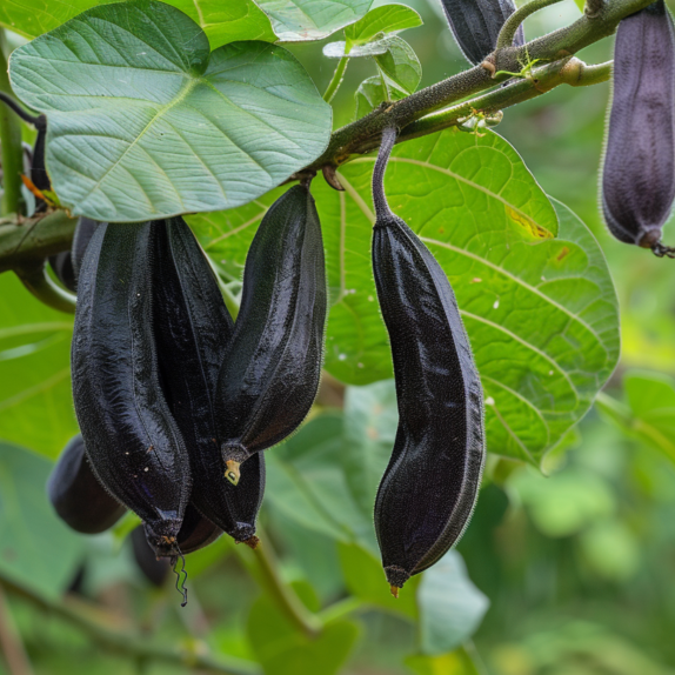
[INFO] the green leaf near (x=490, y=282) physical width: 0.087 meters
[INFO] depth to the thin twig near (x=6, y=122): 0.345 meters
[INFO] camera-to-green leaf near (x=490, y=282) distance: 0.352 meters
